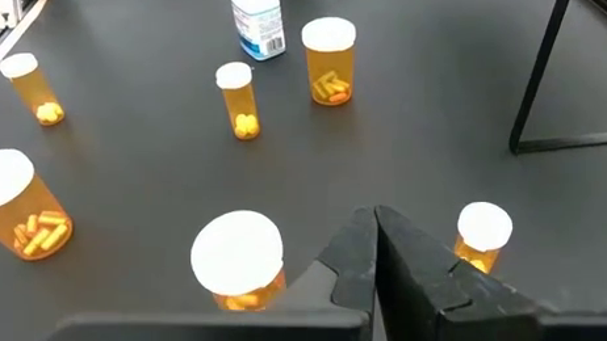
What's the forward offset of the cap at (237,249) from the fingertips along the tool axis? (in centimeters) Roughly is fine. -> 9
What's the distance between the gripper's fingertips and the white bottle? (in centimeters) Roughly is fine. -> 35
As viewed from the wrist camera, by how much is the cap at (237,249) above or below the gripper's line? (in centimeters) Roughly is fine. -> 7 down
